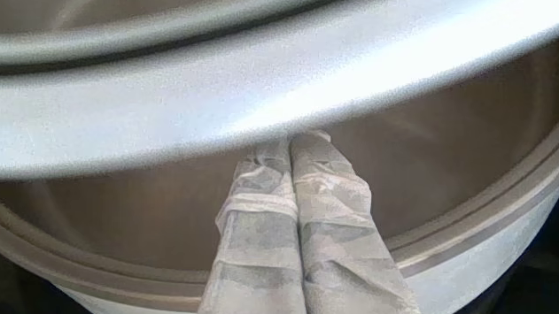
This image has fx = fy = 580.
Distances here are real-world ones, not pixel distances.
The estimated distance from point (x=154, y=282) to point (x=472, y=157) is 19.3 centimetres.
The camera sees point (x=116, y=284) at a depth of 18.1 centimetres.
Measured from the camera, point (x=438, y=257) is 17.3 centimetres away.
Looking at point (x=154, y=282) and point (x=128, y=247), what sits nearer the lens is point (x=154, y=282).
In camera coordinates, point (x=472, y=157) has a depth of 30.7 centimetres.
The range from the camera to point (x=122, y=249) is 29.8 centimetres.
